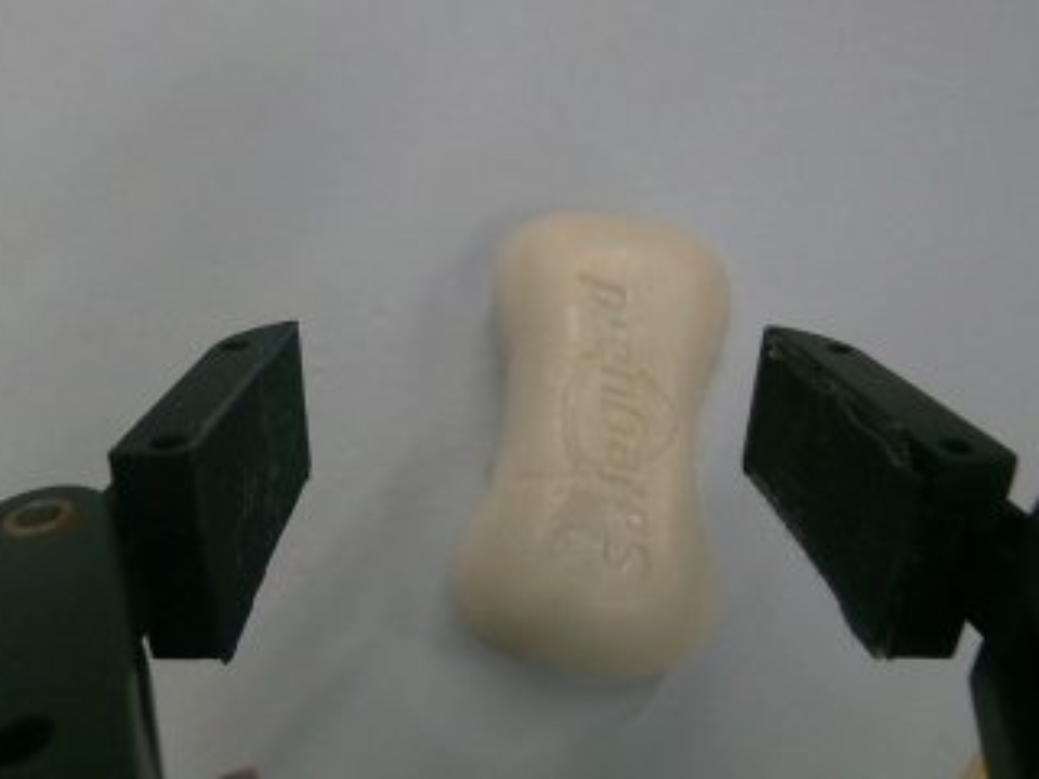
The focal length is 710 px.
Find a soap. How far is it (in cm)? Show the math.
Position in the image: (599, 439)
Opposite edges: (576, 669), (606, 215)
Span in pixels = sqrt((606 - 576)^2 + (669 - 215)^2) = 455 px
Real span: about 8.9 cm
Depth = focal length * real span / span in pixels = 710 * 8.9 / 455 = 13.9 cm
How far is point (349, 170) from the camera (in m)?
0.176
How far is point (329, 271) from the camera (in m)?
0.170
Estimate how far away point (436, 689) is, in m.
0.150
